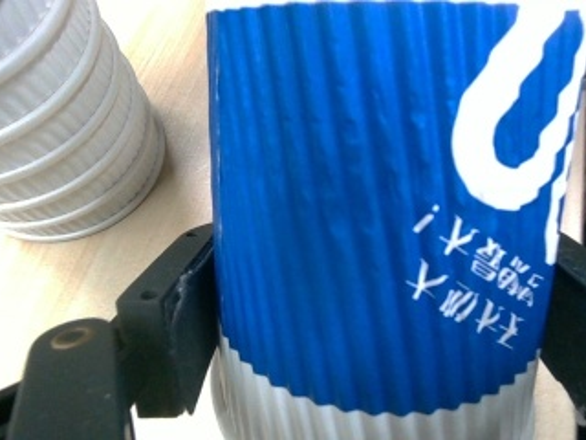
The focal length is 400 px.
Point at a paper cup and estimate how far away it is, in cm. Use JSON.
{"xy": [396, 105], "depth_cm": 4.8}
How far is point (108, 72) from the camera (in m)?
0.12
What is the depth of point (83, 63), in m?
0.11
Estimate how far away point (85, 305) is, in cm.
14.7
